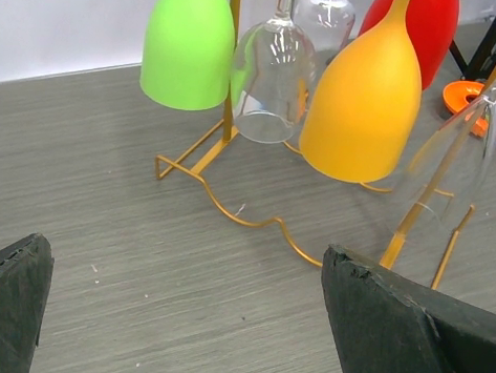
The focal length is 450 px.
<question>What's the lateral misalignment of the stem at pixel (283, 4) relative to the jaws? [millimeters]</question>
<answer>That's 71 millimeters right.</answer>
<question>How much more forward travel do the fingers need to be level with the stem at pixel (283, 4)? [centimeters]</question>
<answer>Close to 25.3 centimeters.</answer>
